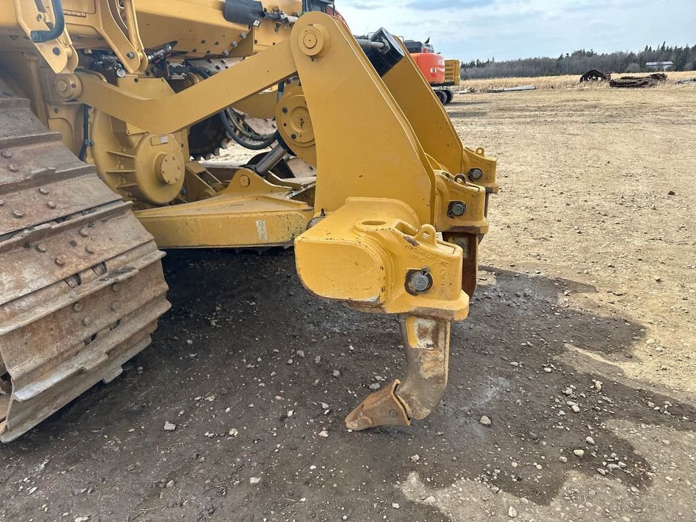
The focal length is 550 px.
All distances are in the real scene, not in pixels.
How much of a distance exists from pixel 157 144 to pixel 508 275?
2.88 meters

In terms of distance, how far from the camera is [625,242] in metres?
5.27

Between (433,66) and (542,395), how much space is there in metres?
16.9

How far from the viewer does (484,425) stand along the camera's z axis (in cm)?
259

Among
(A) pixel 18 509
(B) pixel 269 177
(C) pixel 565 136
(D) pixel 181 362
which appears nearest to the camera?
(A) pixel 18 509

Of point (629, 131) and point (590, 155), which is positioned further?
point (629, 131)

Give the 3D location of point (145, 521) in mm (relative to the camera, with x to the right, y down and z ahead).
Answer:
(-768, 986, 2070)

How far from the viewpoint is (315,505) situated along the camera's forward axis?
7.01 feet

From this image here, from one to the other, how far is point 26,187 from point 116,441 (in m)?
1.19

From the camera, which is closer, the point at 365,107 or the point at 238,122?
the point at 365,107

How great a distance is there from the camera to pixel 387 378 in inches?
118

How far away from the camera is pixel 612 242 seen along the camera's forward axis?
5.27m

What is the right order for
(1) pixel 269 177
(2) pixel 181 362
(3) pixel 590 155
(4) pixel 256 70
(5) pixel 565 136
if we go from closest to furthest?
(4) pixel 256 70
(2) pixel 181 362
(1) pixel 269 177
(3) pixel 590 155
(5) pixel 565 136

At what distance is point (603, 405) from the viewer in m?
2.76

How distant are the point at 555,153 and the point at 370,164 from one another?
8869 millimetres

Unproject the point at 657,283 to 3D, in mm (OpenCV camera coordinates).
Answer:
(2433, 179, 4301)

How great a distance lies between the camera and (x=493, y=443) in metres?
2.47

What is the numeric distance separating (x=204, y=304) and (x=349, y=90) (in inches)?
83.1

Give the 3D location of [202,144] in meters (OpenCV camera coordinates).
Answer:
(-1.28, -1.03, 4.81)

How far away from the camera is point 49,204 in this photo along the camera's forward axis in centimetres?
237

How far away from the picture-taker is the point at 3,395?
238 centimetres

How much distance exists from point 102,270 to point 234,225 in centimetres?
69
